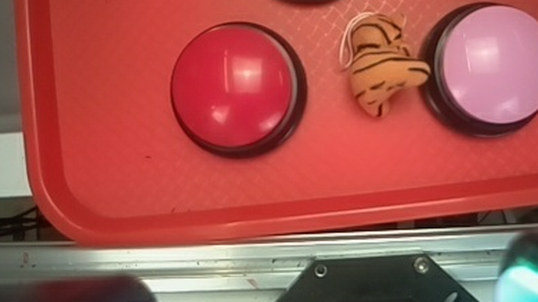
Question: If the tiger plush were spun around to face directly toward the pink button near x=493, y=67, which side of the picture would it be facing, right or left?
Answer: right

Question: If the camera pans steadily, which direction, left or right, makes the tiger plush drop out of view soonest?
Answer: left

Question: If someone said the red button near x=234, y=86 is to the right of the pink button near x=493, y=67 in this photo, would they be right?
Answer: no

